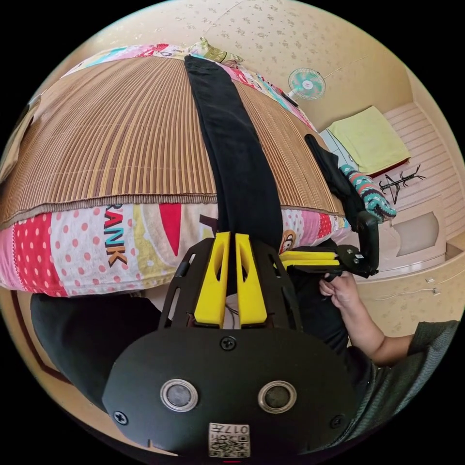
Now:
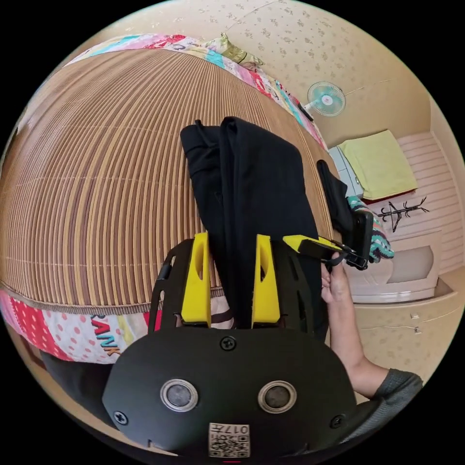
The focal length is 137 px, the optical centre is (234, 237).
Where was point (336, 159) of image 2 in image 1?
[327, 141]
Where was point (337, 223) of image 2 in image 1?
[334, 185]
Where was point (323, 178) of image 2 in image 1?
[312, 148]
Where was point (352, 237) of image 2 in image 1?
[351, 200]
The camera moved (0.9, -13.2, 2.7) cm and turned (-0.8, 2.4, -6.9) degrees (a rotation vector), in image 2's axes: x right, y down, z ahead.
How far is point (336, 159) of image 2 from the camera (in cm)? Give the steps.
Match in image 1: (327, 141)
Lens distortion: too large to triangulate
Estimated depth ~ 140.5 cm
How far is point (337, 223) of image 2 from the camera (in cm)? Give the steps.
Match in image 1: (334, 185)
Lens distortion: too large to triangulate
Estimated depth ~ 52.1 cm
